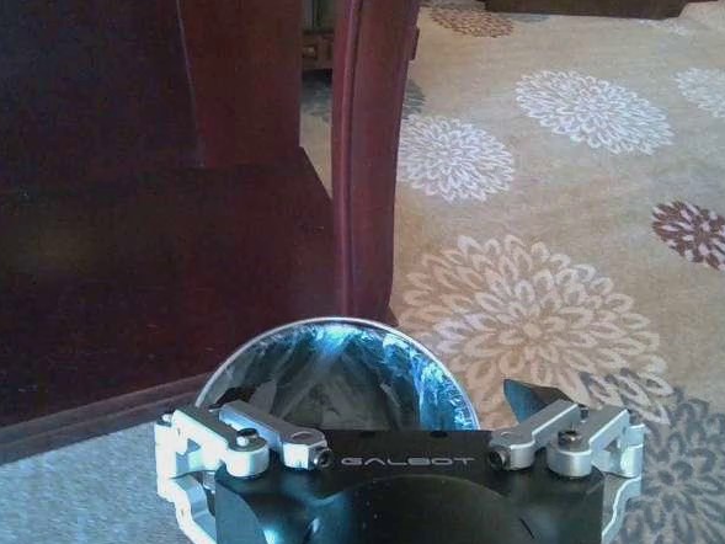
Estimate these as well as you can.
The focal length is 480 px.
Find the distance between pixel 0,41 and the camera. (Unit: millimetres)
635 mm

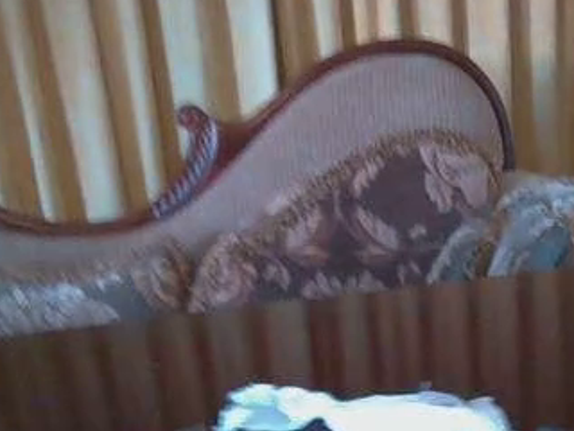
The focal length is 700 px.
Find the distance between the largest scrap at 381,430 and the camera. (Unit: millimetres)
370 mm

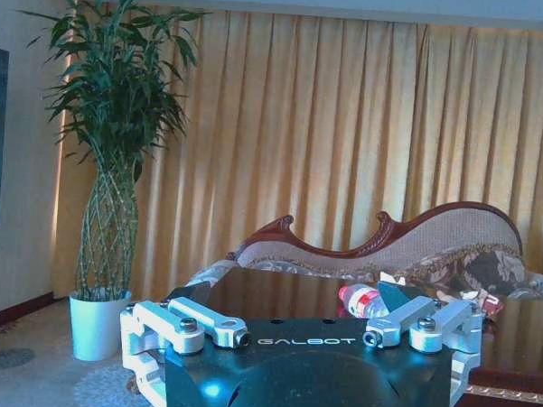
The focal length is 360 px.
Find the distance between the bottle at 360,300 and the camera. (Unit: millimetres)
632 mm

